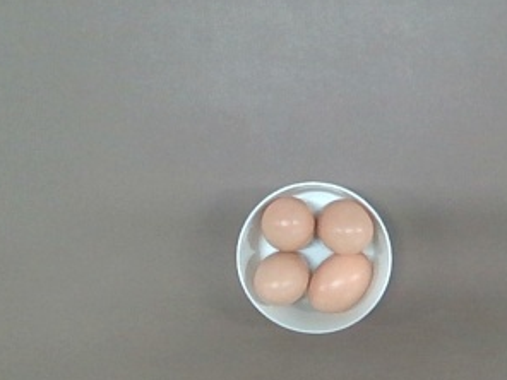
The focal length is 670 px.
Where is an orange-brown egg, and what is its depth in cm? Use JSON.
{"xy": [283, 276], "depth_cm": 50.2}
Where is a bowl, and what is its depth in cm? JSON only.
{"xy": [302, 317], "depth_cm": 52.0}
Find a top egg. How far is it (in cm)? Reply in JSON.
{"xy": [286, 219], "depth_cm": 49.7}
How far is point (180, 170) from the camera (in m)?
0.547
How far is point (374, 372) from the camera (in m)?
0.570
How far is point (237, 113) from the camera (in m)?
0.539
